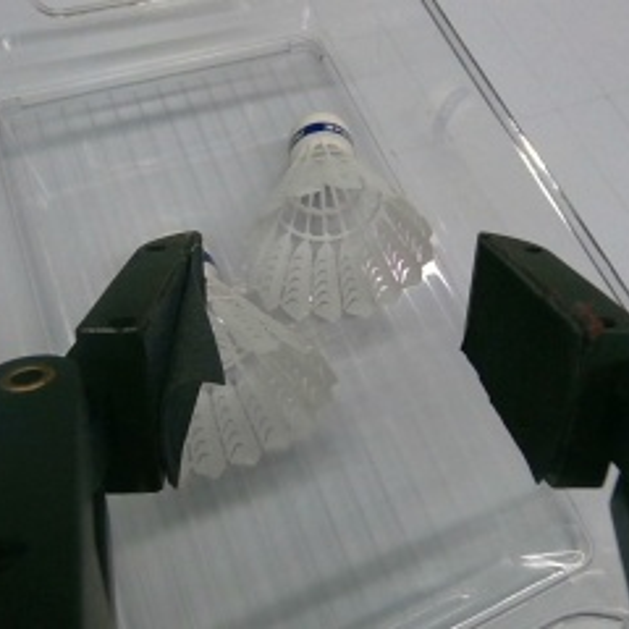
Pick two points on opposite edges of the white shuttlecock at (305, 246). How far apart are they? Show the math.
Physical size ≈ 6.3 cm
Endpoints: (254, 290), (384, 180)
Size in pixels = √((384 − 254)² + (290 − 180)²) = 170 px
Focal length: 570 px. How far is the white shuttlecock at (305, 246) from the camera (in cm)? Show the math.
Distance = focal length × physical size ÷ size in pixels = 570 × 6.3 ÷ 170 = 21.1 cm
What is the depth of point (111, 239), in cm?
21.9
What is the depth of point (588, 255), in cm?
24.3
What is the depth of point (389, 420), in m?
0.203
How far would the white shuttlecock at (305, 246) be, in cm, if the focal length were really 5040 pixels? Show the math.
Distance = focal length × physical size ÷ size in pixels = 5040 × 6.3 ÷ 170 = 186.8 cm
